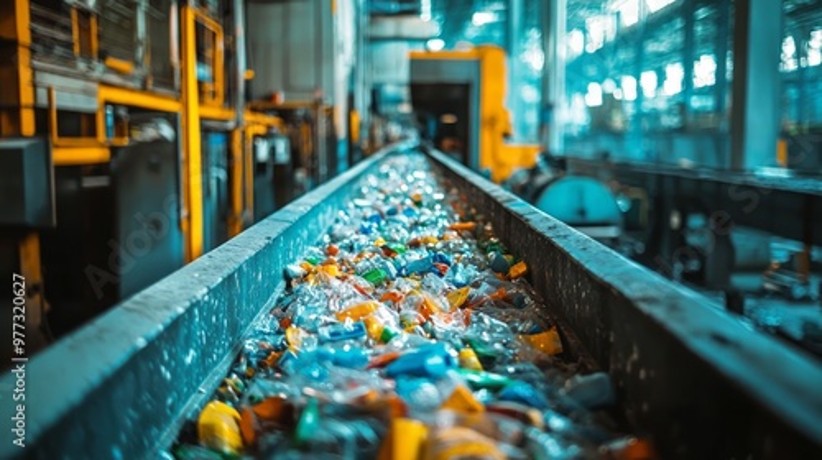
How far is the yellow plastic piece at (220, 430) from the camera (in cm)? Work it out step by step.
Edges: (220, 401), (220, 450)
Actual span ≈ 9.8 cm
Span in pixels = 450 - 401 = 49 px
Focal length ≈ 690 px
Depth = focal length · actual span / span in pixels = 690 · 9.8 / 49 = 138.0 cm
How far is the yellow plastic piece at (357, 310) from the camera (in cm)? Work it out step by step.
Edges: (338, 319), (377, 302)
Actual span ≈ 12.6 cm
Span in pixels = √((377 - 338)² + (319 - 302)²) = 43 px
Depth = focal length · actual span / span in pixels = 690 · 12.6 / 43 = 202.2 cm
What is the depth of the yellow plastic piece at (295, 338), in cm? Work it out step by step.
Edges: (293, 325), (293, 350)
Actual span ≈ 6.7 cm
Span in pixels = 350 - 325 = 25 px
Depth = focal length · actual span / span in pixels = 690 · 6.7 / 25 = 184.9 cm
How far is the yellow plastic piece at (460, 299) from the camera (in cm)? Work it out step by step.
Edges: (447, 298), (470, 289)
Actual span ≈ 8.3 cm
Span in pixels = √((470 - 447)² + (298 - 289)²) = 25 px
Depth = focal length · actual span / span in pixels = 690 · 8.3 / 25 = 229.1 cm
